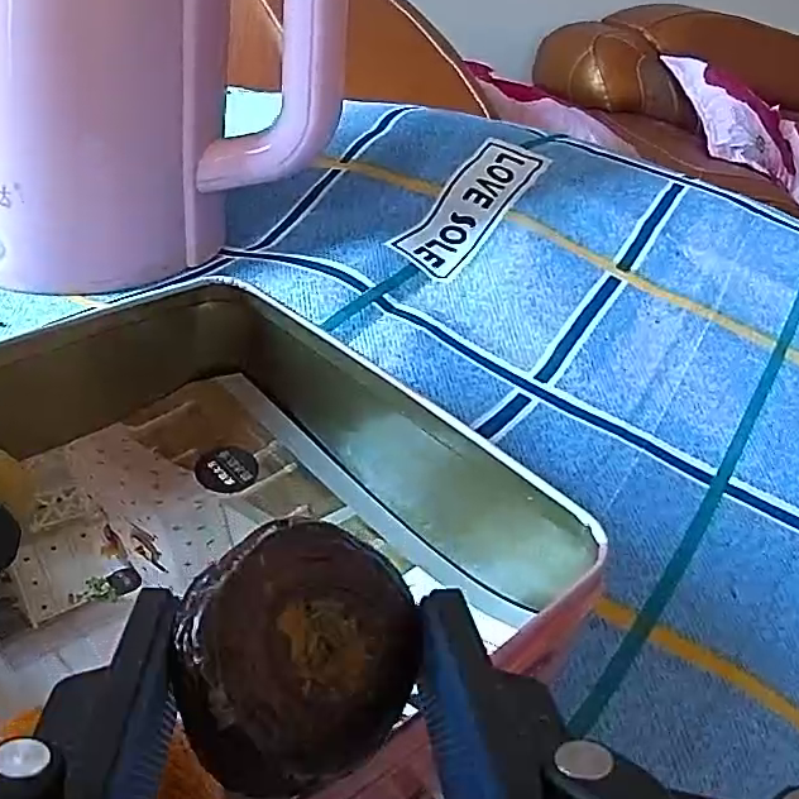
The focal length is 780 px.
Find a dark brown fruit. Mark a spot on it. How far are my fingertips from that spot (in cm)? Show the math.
Where the fingertips would meet: at (299, 623), depth ≈ 12.9 cm
Dark brown fruit: at (301, 636), depth ≈ 10.3 cm
Ahead = object depth - fingertip depth = 10.3 - 12.9 = -2.6 cm
Right of the fingertips ≈ 0.0 cm
Down from the fingertips ≈ -0.6 cm
Distance = sqrt(ahead^2 + right^2 + down^2) = sqrt((-2.6)^2 + 0.0^2 + (-0.6)^2) = 2.7 cm
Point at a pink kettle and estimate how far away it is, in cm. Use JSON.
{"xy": [91, 163], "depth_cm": 29.7}
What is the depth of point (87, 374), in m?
0.228
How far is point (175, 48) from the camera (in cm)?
28.6
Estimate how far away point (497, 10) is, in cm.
215.5
